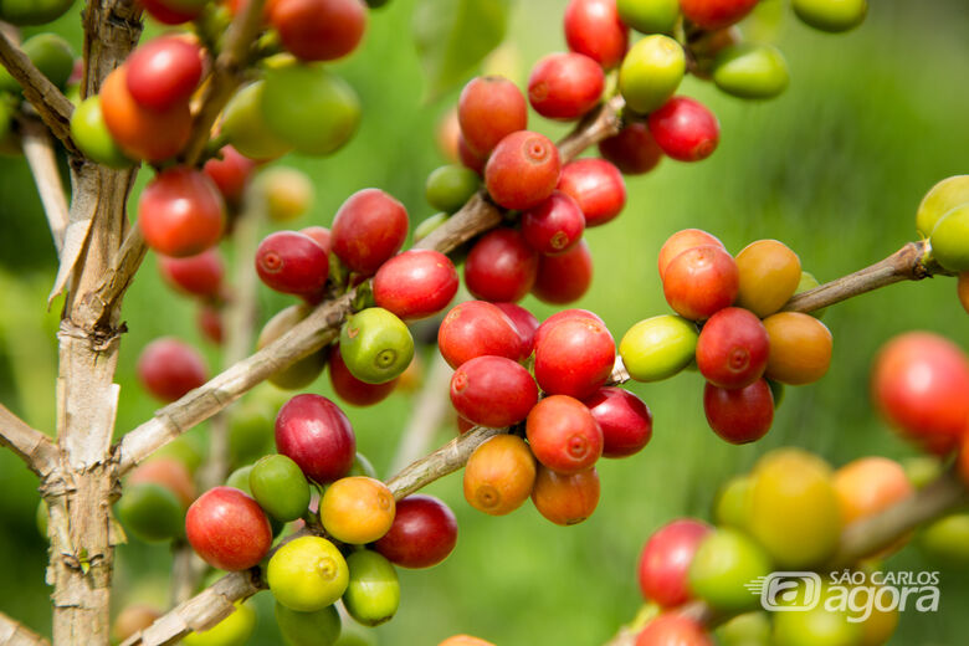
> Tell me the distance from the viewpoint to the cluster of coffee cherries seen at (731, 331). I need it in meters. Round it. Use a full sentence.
The distance from the camera to the cluster of coffee cherries seen at (731, 331) is 0.20m.
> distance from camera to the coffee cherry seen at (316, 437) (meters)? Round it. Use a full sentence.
In camera coordinates, the coffee cherry seen at (316, 437) has a depth of 0.22m.
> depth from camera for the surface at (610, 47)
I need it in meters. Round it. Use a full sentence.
The estimated depth of the surface at (610, 47) from the camera is 0.24m.
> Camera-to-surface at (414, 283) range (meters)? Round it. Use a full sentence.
Looking through the camera, the surface at (414, 283) is about 0.22m away.
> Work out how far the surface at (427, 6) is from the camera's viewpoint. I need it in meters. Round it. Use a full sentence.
Seen from the camera, the surface at (427, 6) lies at a depth of 0.20m.
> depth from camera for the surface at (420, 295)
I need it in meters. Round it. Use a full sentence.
The surface at (420, 295) sits 0.22m from the camera.
